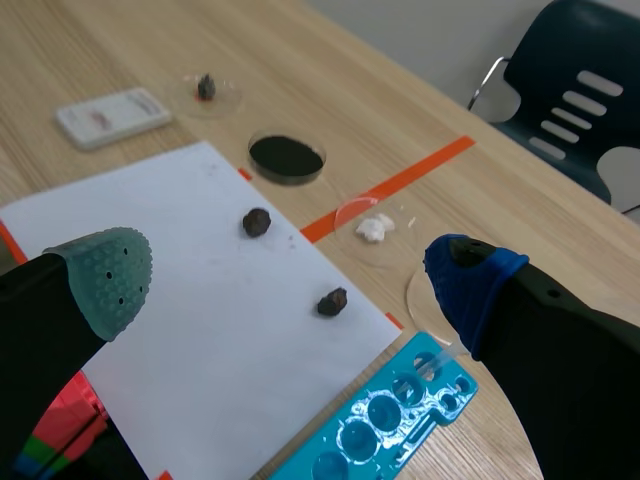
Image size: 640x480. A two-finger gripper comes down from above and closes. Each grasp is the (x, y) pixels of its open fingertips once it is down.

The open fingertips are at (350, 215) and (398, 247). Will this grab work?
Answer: Yes

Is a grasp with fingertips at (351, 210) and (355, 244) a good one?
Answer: No

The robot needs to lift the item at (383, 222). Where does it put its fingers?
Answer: [[347, 230], [401, 230]]

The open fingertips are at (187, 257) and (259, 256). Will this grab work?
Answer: No

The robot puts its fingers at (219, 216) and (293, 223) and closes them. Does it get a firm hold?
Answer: Yes

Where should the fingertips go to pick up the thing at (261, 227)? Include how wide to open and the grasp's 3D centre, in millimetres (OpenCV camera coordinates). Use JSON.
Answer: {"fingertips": [[242, 209], [273, 240]], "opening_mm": 46, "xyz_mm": [-66, -12, 375]}

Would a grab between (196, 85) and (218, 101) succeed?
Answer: Yes

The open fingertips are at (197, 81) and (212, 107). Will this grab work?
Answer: Yes

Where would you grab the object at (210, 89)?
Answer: [[190, 92], [223, 94]]

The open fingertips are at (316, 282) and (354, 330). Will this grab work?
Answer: Yes

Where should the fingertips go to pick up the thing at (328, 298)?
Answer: [[320, 289], [344, 326]]

